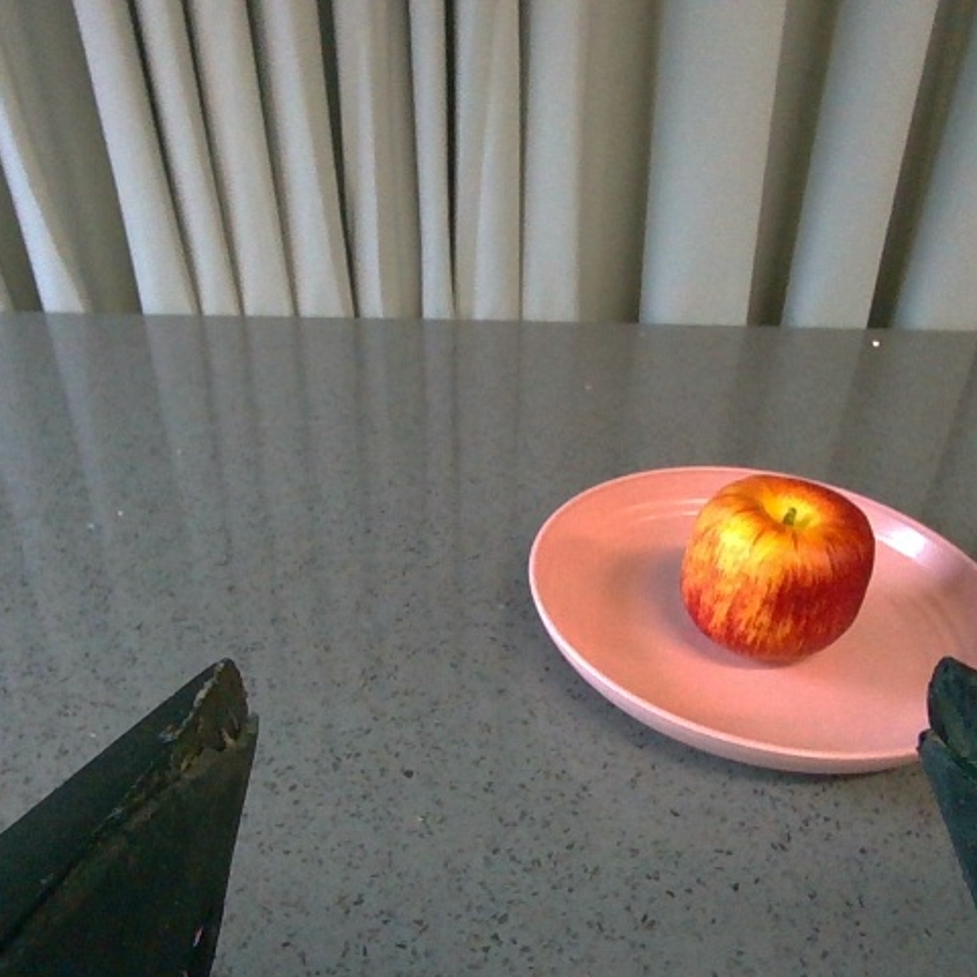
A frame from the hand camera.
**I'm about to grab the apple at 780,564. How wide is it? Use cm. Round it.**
7 cm

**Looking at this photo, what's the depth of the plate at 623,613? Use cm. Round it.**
35 cm

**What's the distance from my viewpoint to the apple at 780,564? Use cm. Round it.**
29 cm

